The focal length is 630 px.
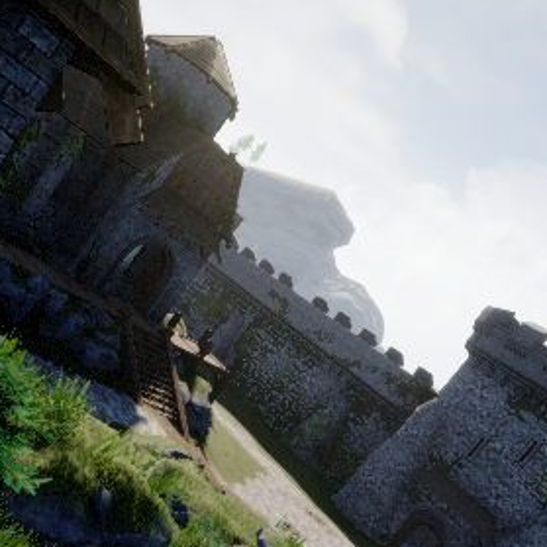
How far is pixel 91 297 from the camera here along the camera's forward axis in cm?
2725

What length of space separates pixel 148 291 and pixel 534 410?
2512 centimetres

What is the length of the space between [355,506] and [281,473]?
242 inches

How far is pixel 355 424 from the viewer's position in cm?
4995

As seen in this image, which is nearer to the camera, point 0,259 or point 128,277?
point 0,259

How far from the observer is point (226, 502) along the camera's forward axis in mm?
18891

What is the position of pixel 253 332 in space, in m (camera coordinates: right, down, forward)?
(-2.17, 5.53, 58.13)

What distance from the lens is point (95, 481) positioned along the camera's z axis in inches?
290

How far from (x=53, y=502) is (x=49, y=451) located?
66 cm

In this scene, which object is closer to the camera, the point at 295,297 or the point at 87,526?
the point at 87,526

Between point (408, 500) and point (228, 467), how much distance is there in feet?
49.4

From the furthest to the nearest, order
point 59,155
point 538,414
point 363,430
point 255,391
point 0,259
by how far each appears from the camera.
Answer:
1. point 255,391
2. point 363,430
3. point 538,414
4. point 59,155
5. point 0,259

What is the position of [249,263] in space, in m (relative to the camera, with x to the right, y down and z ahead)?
(-2.67, -0.80, 60.95)

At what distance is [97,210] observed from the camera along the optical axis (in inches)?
1162

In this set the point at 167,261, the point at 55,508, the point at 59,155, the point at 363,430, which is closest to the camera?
the point at 55,508

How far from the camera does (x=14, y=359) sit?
5079mm

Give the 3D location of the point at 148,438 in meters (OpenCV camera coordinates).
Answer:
(-4.59, 5.99, 21.96)

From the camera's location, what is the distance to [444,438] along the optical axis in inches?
1709

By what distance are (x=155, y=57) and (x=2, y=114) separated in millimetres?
28905

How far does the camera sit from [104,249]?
2860 centimetres

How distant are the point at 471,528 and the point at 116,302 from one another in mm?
25361

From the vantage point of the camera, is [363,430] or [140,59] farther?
[363,430]

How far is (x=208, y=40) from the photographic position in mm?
33915
